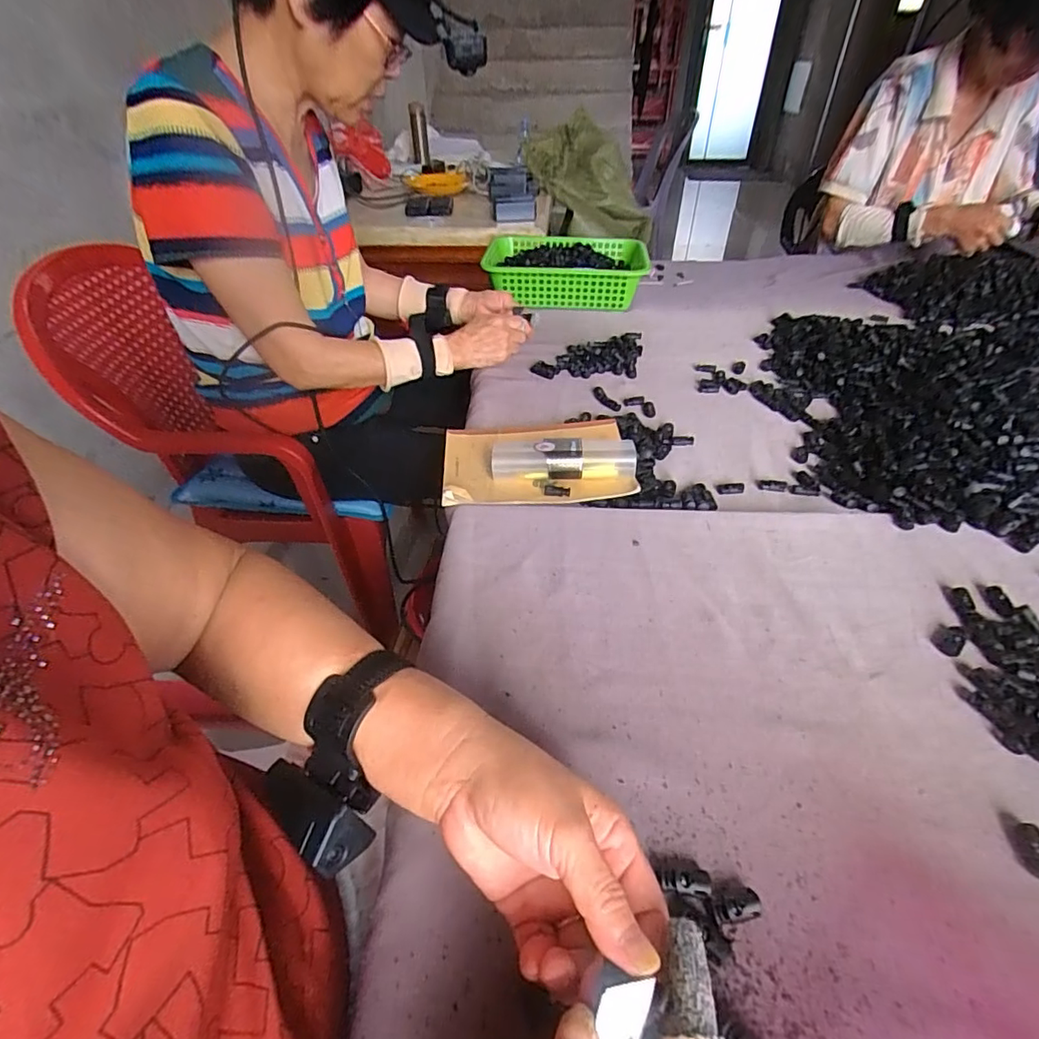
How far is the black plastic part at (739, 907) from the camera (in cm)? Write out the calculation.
Endpoints: (712, 905), (761, 905)
True size ~ 2.7 cm
Size in pixels = 761 - 712 = 49 px
Focal length ~ 540 px
Distance = focal length * true size / size in pixels = 540 * 2.7 / 49 = 29.8 cm
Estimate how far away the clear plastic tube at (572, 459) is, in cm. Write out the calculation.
Endpoints: (489, 459), (637, 459)
True size ~ 16.3 cm
Size in pixels = 637 - 489 = 148 px
Distance = focal length * true size / size in pixels = 540 * 16.3 / 148 = 59.5 cm
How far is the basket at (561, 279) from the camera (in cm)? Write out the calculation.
Endpoints: (481, 266), (649, 271)
True size ~ 32.9 cm
Size in pixels = sqrt((649 - 481)**2 + (271 - 266)**2) = 168 px
Distance = focal length * true size / size in pixels = 540 * 32.9 / 168 = 105.8 cm
